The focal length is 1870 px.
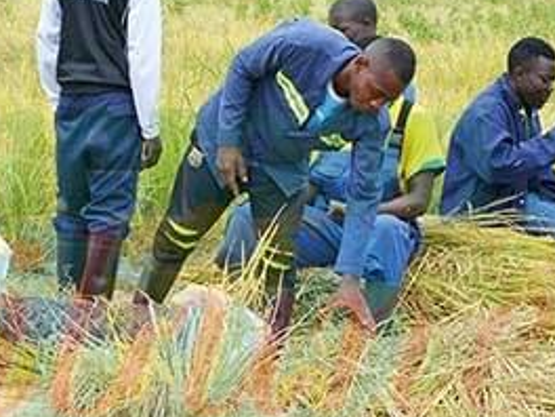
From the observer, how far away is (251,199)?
5.98 meters

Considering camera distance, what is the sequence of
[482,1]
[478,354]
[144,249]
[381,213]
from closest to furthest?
[478,354] → [381,213] → [144,249] → [482,1]

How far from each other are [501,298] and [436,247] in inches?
14.3

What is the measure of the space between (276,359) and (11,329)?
3.29 feet

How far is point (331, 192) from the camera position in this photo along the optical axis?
21.5ft

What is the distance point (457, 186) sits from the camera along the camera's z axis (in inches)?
272

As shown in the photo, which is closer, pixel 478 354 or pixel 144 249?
pixel 478 354

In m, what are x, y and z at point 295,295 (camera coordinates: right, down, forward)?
(0.06, 0.28, 6.11)

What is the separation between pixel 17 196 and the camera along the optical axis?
8.10m

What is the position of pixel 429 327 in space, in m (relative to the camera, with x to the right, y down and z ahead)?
(0.44, 0.34, 5.50)

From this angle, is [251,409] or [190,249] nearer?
[251,409]

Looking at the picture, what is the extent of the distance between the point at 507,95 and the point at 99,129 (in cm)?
153

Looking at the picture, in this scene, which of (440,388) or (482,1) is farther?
(482,1)

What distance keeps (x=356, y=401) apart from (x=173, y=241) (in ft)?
3.87

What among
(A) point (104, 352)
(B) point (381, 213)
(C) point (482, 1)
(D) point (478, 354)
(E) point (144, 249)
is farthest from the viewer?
(C) point (482, 1)

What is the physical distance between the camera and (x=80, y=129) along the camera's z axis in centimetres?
610

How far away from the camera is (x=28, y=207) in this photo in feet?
26.7

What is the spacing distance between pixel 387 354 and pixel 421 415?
1.19 feet

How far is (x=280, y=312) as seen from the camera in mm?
5863

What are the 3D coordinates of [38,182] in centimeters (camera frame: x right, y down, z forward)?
(-106, -12, 826)

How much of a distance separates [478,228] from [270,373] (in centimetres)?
195

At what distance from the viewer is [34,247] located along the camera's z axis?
764 cm

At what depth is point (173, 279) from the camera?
6.10 meters
